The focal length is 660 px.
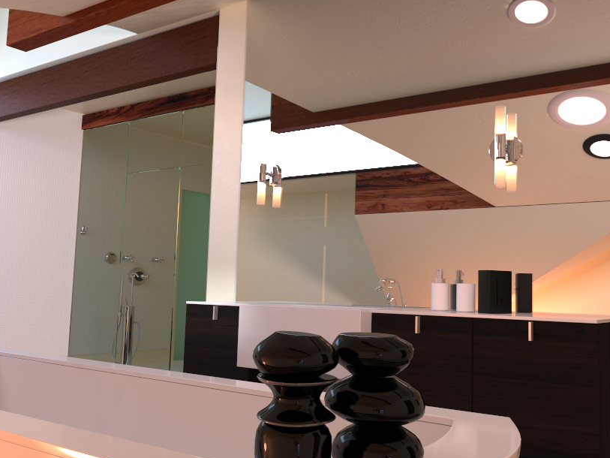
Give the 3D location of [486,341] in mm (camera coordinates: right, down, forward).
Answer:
(631, 390, 2306)

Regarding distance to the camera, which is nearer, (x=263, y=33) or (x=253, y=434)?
(x=253, y=434)

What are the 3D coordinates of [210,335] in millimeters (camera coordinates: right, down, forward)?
(-440, 497, 3085)

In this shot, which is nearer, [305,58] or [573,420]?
[573,420]

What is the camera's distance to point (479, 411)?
7.56 feet

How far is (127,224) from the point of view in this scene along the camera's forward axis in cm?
575

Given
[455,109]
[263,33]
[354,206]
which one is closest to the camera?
[455,109]

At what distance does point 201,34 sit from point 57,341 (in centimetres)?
338

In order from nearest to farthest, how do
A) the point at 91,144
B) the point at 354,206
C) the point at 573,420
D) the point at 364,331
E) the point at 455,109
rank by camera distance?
the point at 573,420 → the point at 364,331 → the point at 455,109 → the point at 354,206 → the point at 91,144

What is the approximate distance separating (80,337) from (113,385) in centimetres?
414

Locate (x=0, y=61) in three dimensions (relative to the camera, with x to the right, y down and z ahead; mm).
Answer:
(-2418, -1324, 5290)

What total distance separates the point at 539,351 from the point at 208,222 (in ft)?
11.0

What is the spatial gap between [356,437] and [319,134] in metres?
2.45

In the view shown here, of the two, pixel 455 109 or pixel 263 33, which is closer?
pixel 455 109

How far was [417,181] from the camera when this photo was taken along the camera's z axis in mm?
2935

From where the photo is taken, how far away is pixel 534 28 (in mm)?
2719

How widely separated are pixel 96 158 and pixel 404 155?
393 centimetres

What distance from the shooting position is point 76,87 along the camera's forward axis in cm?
464

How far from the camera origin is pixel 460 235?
279cm

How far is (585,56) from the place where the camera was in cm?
258

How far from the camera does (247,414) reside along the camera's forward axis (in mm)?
1767

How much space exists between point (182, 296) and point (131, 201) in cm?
106

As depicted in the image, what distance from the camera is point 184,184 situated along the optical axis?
5370mm
